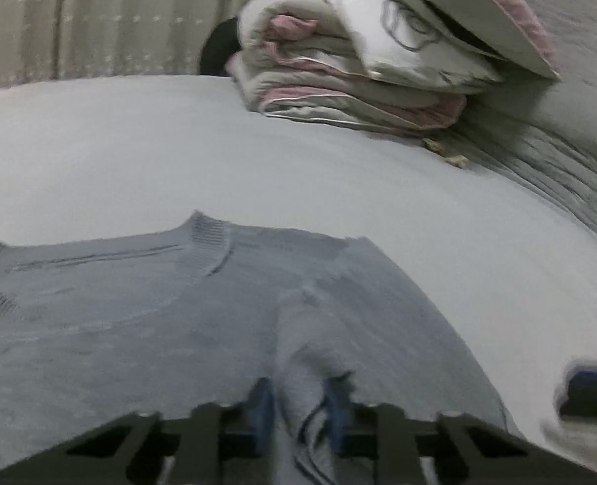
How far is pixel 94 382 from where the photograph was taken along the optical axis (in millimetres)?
119

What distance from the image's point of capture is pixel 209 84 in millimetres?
936

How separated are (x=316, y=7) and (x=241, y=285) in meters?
0.643

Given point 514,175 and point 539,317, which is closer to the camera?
point 539,317

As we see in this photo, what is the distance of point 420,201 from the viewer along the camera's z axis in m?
0.392

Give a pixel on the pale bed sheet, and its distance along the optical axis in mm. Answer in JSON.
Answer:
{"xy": [152, 150], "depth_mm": 374}

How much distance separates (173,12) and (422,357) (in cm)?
221.9

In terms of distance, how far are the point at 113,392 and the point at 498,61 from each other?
34.18 inches

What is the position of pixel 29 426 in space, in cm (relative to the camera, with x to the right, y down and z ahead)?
(-9.7, 6.1, 9.4)

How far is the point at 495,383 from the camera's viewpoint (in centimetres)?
17.0

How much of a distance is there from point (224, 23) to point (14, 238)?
65.55 inches

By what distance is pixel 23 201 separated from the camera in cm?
23.7

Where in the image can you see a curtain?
[54, 17]

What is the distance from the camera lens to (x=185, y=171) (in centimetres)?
33.5

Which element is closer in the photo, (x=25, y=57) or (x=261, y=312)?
(x=261, y=312)

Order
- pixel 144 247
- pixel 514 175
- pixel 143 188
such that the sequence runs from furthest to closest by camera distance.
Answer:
pixel 514 175
pixel 143 188
pixel 144 247

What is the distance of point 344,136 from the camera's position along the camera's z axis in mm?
615

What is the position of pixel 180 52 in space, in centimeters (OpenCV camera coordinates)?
(-66.9, -112.6, 186.7)

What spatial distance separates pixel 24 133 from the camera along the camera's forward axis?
398 millimetres

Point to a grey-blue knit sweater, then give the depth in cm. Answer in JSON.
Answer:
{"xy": [103, 328], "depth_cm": 14.5}
